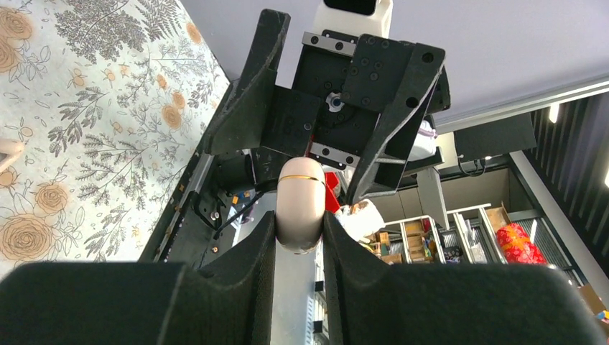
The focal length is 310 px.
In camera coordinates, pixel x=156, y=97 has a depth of 454 mm.
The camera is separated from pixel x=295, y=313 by 704 mm.
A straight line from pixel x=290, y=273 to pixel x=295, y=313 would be 89 mm long.
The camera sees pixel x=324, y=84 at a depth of 243 mm.
